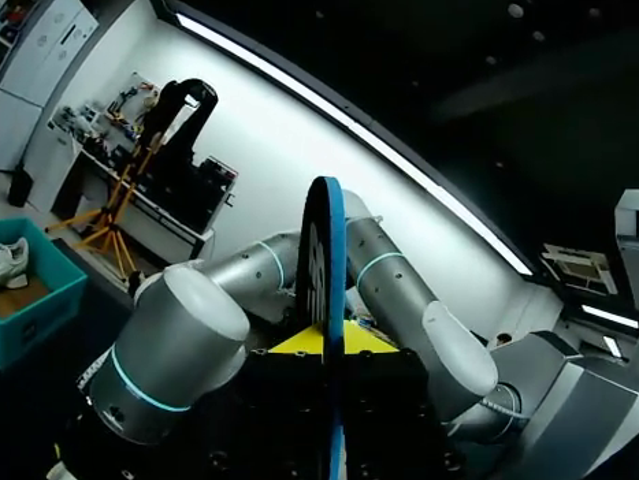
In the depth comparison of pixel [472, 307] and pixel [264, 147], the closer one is pixel [264, 147].
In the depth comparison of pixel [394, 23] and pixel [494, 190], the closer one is pixel [394, 23].
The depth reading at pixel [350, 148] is 3.2 m.
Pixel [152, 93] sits 2.6 m from the camera.
